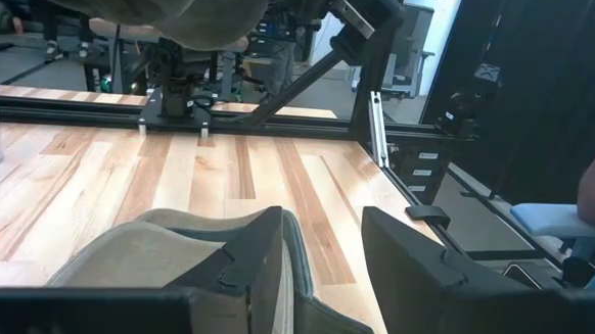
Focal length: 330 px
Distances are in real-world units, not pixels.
Going straight from point [393, 149] to point [129, 116] covers 0.525 m.
In camera coordinates, point [458, 66] has a depth of 2.540 m.
The distance from the camera to point [474, 202] is 2.224 m.
Of point [58, 192] and point [511, 164], the more distant from the viewpoint is point [511, 164].
